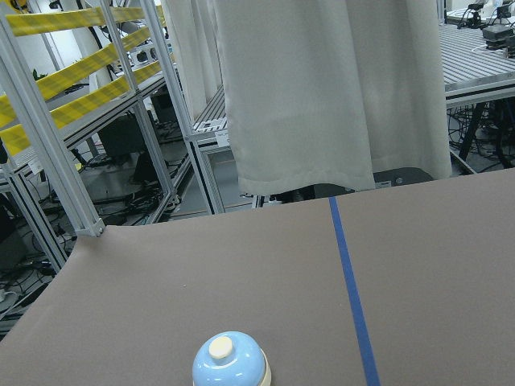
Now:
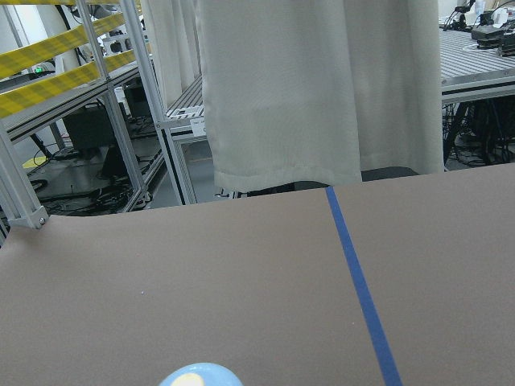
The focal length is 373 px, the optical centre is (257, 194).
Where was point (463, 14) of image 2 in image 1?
[477, 11]
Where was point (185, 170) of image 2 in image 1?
[211, 176]
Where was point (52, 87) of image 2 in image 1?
[89, 103]
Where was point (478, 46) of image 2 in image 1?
[487, 46]
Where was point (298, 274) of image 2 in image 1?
[302, 269]
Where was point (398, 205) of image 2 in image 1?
[387, 211]
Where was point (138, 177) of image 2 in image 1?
[168, 181]
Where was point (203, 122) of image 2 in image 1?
[226, 134]
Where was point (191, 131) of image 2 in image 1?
[216, 142]
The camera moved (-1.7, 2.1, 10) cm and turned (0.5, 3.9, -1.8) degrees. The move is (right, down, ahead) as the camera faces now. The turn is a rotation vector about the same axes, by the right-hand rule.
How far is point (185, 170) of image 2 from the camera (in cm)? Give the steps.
In image 1: (211, 176)
Lens distortion: small
Without the rotation = (211, 176) rotated by (-0.5, -3.9, 1.8) degrees = (186, 177)
Shift in y = 177 - 170 = 7 px, too small to triangulate
Depth ≈ 110.2 cm
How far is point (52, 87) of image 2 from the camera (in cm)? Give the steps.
In image 1: (89, 103)
Lens distortion: small
Without the rotation = (89, 103) rotated by (-0.5, -3.9, 1.8) degrees = (61, 98)
Shift in y = 98 - 87 = 11 px
Pixels from centre = 98 - 194 = -96 px
Depth = (focal length * move down - pixels from centre * move ahead) / shift = (373 * 2.1 - (-96) * 10) / 11 = (783.3 - (-960)) / 11 = 1743.3 / 11 = 158.5 cm
